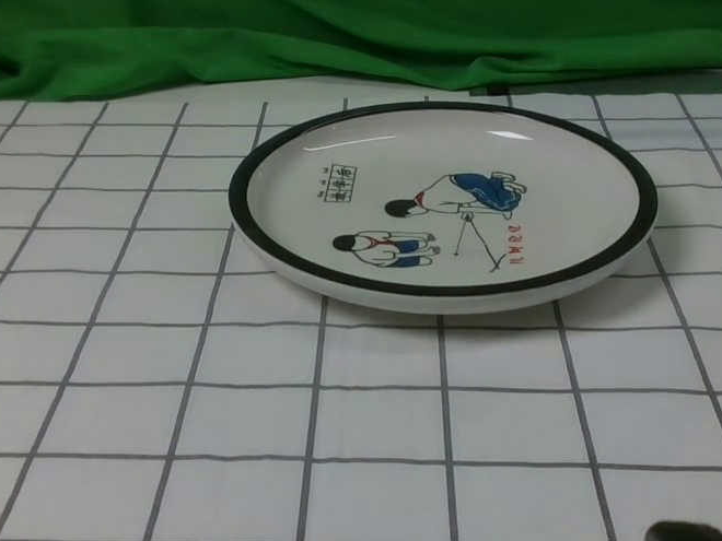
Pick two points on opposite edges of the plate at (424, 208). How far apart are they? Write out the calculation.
Physical span ≈ 18.4 cm
Opposite edges: (230, 208), (656, 208)
Apparent span = 656 − 230 = 426 px
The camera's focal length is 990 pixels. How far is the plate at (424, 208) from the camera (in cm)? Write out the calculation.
Depth = focal length × physical span ÷ apparent span = 990 × 18.4 ÷ 426 = 42.8 cm
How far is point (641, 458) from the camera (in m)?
0.330
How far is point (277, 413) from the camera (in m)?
0.353
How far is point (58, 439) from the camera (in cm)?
34.5
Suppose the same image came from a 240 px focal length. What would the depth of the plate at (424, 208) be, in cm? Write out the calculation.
Depth = focal length × physical span ÷ apparent span = 240 × 18.4 ÷ 426 = 10.4 cm
